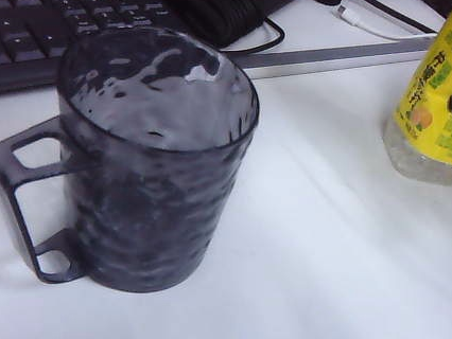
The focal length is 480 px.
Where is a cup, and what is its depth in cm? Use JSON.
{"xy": [154, 126], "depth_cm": 21.2}
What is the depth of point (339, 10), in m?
0.472
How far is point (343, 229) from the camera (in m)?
0.297
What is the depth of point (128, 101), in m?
0.204
